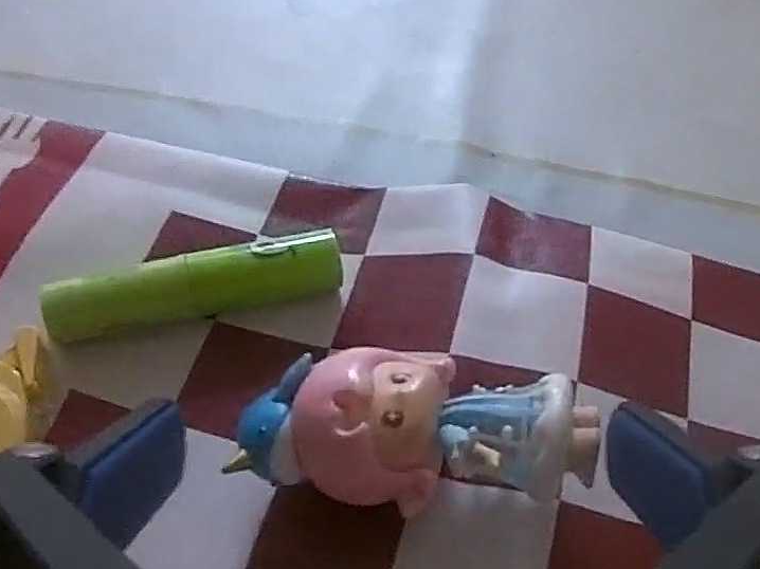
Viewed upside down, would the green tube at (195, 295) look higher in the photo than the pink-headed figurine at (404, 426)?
no

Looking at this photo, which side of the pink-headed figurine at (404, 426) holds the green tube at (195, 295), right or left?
left

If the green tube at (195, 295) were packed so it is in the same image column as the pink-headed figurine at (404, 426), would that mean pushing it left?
no

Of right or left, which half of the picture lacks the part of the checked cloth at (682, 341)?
left

